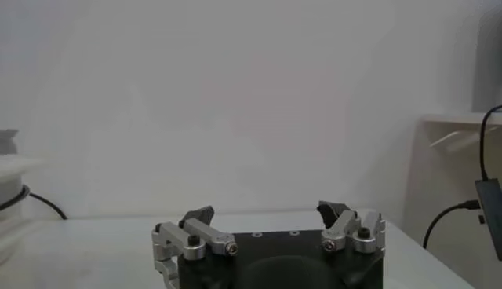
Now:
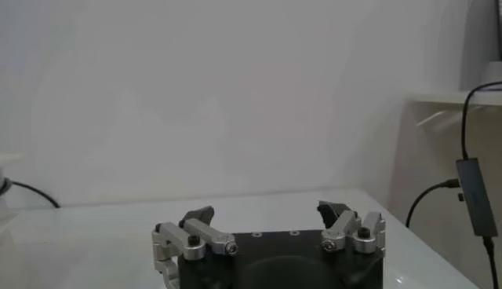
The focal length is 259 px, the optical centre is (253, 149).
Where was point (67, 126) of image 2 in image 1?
[83, 137]
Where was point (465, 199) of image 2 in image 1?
[486, 222]
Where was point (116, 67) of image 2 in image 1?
[134, 82]
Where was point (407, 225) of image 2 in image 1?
[424, 247]
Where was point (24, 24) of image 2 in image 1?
[52, 41]
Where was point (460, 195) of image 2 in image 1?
[480, 217]
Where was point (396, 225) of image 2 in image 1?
[413, 247]
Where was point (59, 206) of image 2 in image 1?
[66, 217]
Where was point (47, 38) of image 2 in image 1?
[72, 53]
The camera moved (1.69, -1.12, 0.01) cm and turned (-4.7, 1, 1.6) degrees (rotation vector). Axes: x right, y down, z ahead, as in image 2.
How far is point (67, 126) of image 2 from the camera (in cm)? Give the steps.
Match in image 1: (83, 137)
Lens distortion: small
Without the rotation = (83, 137) rotated by (4.7, -1, -1.6) degrees = (75, 120)
Shift in x = 75 − 67 = 8 px, too small to triangulate
Depth ≈ 56.4 cm
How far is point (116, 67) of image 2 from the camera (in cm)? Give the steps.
Match in image 1: (134, 82)
Lens distortion: small
Without the rotation = (134, 82) rotated by (4.7, -1, -1.6) degrees = (123, 62)
Shift in x = 123 − 116 = 7 px, too small to triangulate
Depth ≈ 53.6 cm
